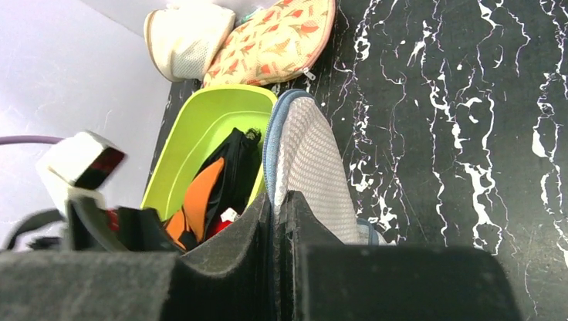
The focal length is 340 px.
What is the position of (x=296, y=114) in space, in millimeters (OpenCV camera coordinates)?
(6, -21, 157)

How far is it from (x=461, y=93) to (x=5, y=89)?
0.79 meters

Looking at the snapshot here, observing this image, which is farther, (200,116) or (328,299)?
(200,116)

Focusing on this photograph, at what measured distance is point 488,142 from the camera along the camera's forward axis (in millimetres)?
321

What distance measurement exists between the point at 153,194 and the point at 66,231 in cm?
38.8

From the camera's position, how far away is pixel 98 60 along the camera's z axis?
2.566 ft

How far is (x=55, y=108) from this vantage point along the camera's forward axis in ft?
2.33

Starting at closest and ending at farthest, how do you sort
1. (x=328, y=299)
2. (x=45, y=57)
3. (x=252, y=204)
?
1. (x=328, y=299)
2. (x=252, y=204)
3. (x=45, y=57)

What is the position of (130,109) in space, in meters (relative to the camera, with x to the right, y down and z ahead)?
(-0.372, -0.125, 0.824)

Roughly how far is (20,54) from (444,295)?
0.87 metres

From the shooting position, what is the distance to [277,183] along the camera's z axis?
0.13 metres

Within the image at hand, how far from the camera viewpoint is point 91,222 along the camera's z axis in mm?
225

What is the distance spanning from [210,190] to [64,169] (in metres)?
0.26

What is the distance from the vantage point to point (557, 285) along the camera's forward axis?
0.834ft

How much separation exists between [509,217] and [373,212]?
0.14 meters

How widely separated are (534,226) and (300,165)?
245 millimetres

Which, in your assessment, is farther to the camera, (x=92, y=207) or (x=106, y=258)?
(x=92, y=207)

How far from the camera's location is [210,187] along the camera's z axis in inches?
20.20

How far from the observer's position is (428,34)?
15.98 inches

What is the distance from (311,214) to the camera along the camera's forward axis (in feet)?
0.36

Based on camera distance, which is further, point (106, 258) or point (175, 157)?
point (175, 157)

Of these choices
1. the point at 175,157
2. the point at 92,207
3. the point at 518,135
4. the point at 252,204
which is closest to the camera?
the point at 252,204

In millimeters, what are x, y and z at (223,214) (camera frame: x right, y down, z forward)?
(-81, 72, 455)
